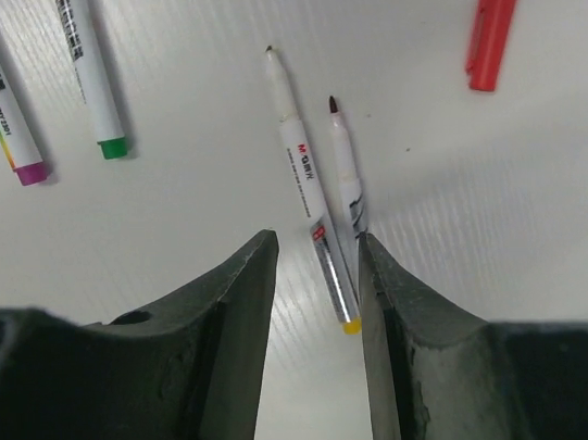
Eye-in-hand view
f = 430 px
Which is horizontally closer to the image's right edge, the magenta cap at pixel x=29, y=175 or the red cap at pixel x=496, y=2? the red cap
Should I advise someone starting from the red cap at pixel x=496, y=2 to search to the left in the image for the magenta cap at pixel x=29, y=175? yes
